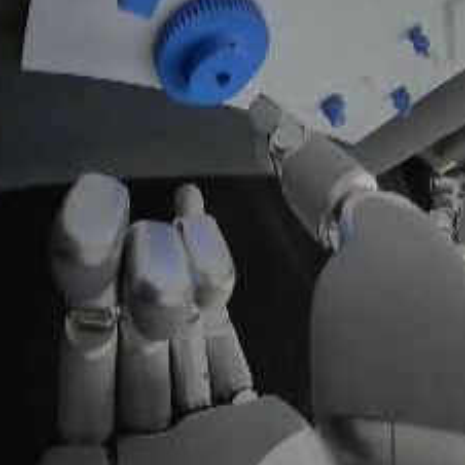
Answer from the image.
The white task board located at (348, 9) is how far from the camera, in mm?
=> I'd estimate 141 millimetres.
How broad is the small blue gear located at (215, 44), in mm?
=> roughly 56 millimetres
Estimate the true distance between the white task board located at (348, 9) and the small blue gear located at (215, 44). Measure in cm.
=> They're about 9.0 centimetres apart.
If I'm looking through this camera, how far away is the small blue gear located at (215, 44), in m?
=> Looks like 0.113 metres.
